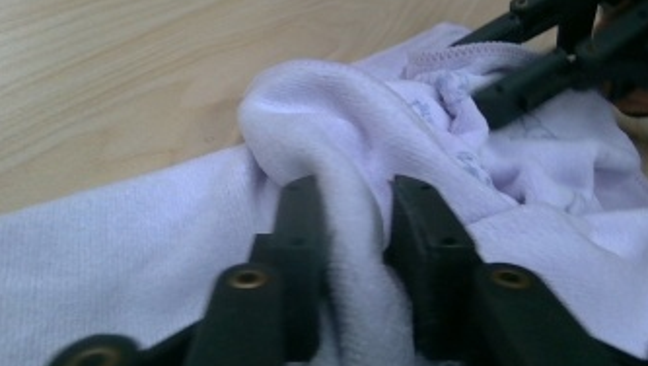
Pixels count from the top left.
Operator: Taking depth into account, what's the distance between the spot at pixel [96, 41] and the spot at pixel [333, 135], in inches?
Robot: Looks like 4.4 inches.
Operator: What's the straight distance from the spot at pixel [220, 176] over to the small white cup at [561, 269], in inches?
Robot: I can't tell, because I don't see any small white cup.
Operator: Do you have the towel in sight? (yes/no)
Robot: Yes
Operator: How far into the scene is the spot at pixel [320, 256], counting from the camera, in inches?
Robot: The spot at pixel [320, 256] sits about 3.3 inches away.
